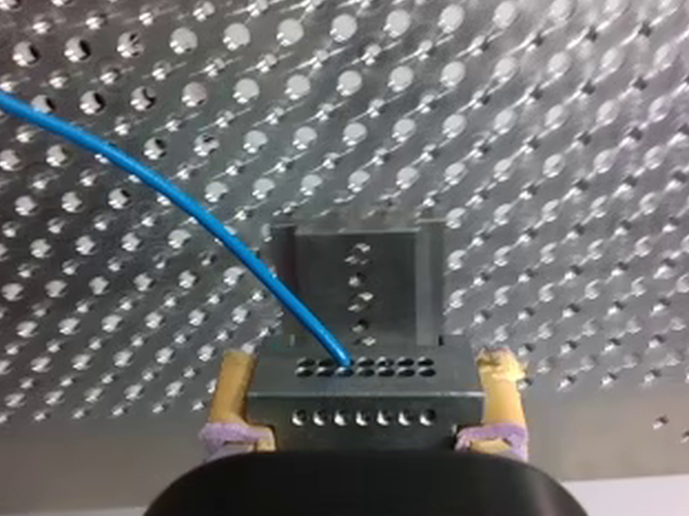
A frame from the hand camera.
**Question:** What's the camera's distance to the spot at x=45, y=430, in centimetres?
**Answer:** ~39.3 cm

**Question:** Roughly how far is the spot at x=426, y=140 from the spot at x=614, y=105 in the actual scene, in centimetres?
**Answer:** ~8.4 cm

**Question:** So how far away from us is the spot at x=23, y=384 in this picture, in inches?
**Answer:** ~14.9 in

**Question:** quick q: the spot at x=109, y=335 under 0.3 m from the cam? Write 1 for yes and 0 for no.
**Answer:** 0

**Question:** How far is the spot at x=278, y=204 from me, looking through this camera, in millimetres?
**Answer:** ~326 mm

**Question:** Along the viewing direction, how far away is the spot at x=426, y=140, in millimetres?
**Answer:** ~308 mm

